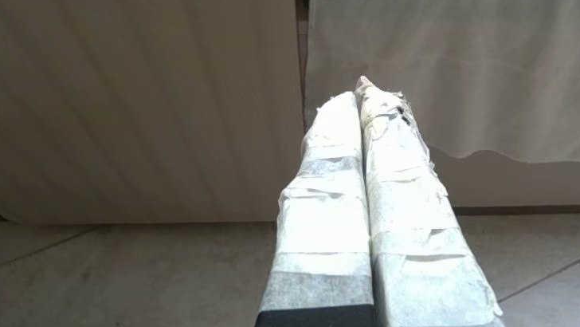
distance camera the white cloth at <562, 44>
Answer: The white cloth at <562, 44> sits 38.2 cm from the camera.
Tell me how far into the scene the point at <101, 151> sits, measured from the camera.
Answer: The point at <101, 151> sits 53.6 cm from the camera.
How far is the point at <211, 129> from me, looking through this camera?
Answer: Seen from the camera, the point at <211, 129> lies at a depth of 49.2 cm.
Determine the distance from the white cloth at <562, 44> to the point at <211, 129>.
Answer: The white cloth at <562, 44> and the point at <211, 129> are 31.2 cm apart.
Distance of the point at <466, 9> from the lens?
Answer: Looking through the camera, the point at <466, 9> is about 36.1 cm away.
